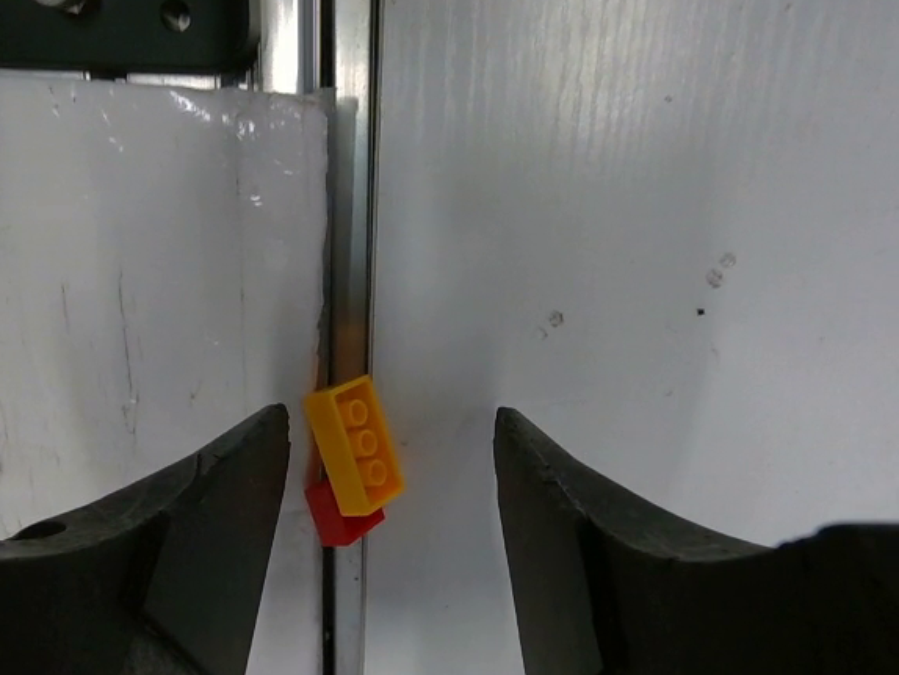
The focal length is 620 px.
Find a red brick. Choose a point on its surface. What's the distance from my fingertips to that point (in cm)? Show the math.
Where the fingertips would meet: pixel (388, 422), depth ≈ 14.9 cm
Red brick: pixel (346, 525), depth ≈ 15.9 cm
Forward = object depth − fingertip depth = 15.9 − 14.9 = 1.0 cm
Right of the fingertips ≈ -1.1 cm
Down from the fingertips ≈ 2.8 cm
Distance = √(forward² + right² + down²) = √(1.0² + (-1.1)² + 2.8²) = 3.2 cm
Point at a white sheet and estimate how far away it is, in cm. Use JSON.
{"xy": [132, 287], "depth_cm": 14.8}
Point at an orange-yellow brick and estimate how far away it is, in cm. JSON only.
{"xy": [356, 443], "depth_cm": 15.3}
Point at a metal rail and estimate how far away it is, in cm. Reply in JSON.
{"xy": [351, 162], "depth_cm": 14.2}
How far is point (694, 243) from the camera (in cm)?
14.5
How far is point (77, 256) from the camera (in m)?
0.147
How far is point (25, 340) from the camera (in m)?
0.155
